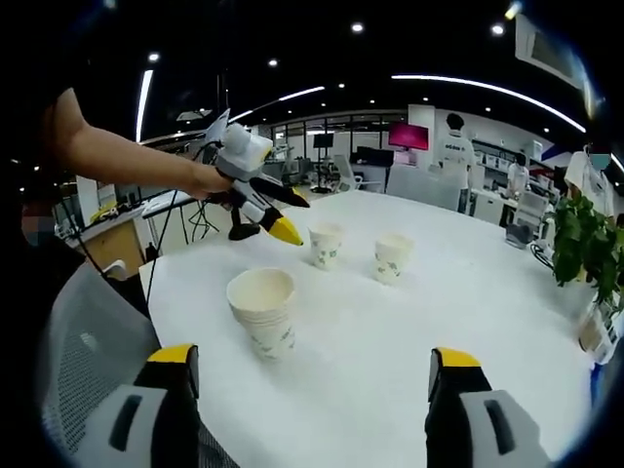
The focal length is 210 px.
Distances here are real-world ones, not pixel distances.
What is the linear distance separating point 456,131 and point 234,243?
2.429 meters

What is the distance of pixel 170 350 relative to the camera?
0.080m

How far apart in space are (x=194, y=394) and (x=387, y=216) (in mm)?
804

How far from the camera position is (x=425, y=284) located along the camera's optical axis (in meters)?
0.372

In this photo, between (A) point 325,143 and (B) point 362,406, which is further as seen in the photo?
(A) point 325,143

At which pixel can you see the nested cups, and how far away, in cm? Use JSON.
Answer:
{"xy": [261, 312], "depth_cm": 17.6}

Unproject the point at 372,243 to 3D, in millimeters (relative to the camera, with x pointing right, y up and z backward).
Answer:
(164, 18, -547)

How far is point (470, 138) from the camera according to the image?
316.4 cm

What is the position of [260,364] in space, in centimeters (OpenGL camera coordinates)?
(-6.7, -14.7, -22.8)

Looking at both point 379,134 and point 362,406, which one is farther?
point 379,134

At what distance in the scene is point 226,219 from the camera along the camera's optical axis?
10.618 feet

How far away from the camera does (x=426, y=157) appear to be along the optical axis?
395.9 cm

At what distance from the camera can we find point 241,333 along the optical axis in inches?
10.76

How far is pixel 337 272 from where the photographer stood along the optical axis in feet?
1.382

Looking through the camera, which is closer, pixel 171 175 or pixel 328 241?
pixel 171 175

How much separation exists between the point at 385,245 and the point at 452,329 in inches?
7.46

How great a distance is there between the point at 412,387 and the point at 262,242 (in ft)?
1.624

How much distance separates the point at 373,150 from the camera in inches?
162.44
